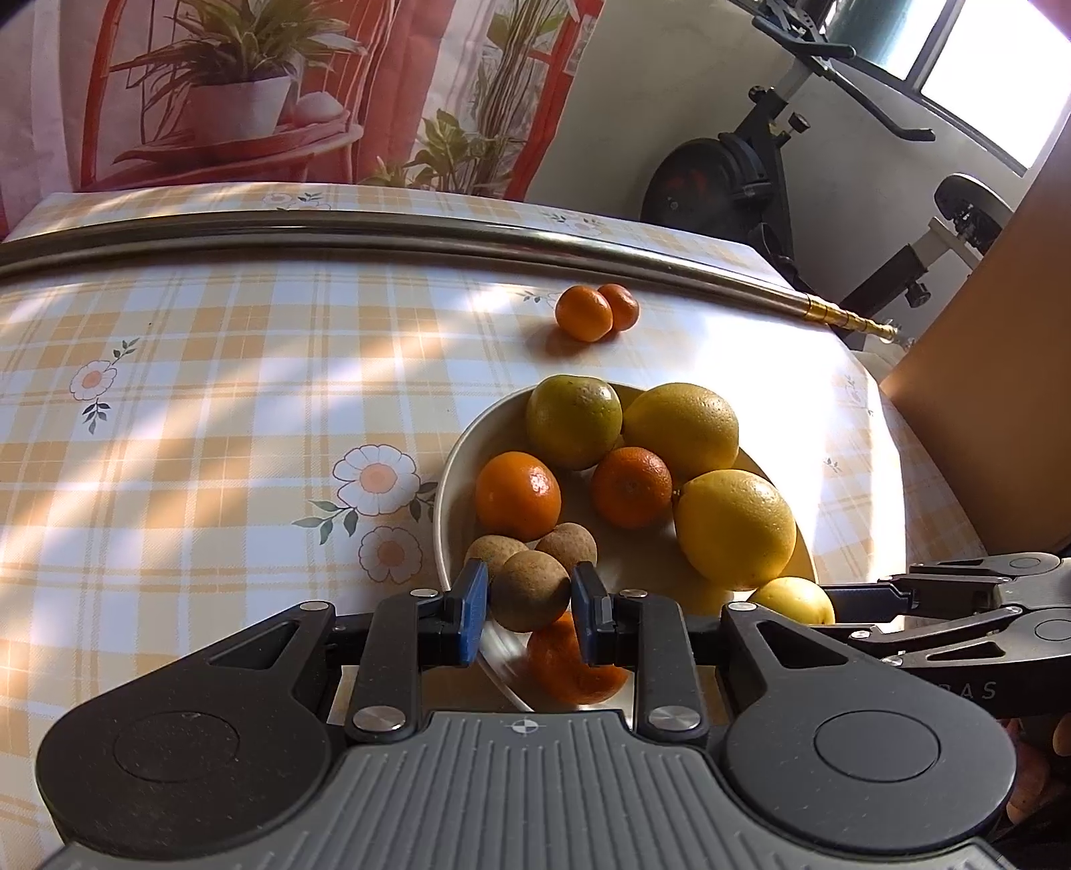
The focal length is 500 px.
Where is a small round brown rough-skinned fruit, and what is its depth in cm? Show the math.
Location: (529, 590)
Edge pixels: (506, 628), (554, 559)
Span in the image = √((554 - 506)² + (628 - 559)²) = 84 px
Actual span ≈ 2.5 cm
Depth = focal length · actual span / span in the image = 500 · 2.5 / 84 = 14.9 cm
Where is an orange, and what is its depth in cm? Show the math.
Location: (519, 496)
Edge pixels: (475, 484), (560, 506)
Span in the image = √((560 - 475)² + (506 - 484)²) = 88 px
Actual span ≈ 3.6 cm
Depth = focal length · actual span / span in the image = 500 · 3.6 / 88 = 20.5 cm
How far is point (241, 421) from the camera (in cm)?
21.5
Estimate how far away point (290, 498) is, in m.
0.201
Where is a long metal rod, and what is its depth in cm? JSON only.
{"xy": [206, 231], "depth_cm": 26.9}
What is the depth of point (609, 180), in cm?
139.8
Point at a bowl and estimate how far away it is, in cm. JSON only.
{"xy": [648, 560], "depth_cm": 23.1}
